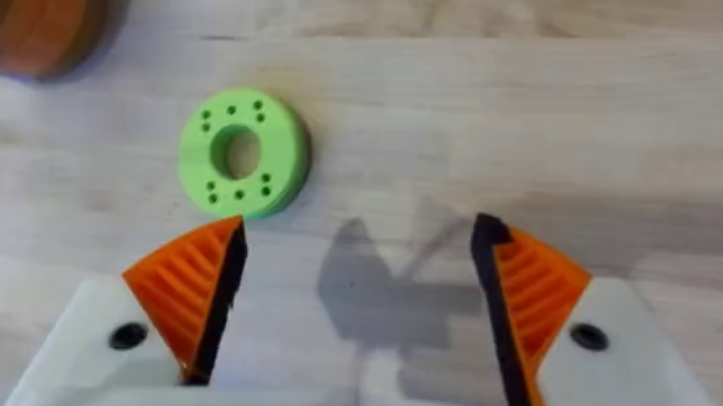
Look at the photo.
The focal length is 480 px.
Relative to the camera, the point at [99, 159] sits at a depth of 36.2 centimeters.
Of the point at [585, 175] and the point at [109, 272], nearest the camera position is the point at [585, 175].
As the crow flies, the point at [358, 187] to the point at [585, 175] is 13.4 centimeters.
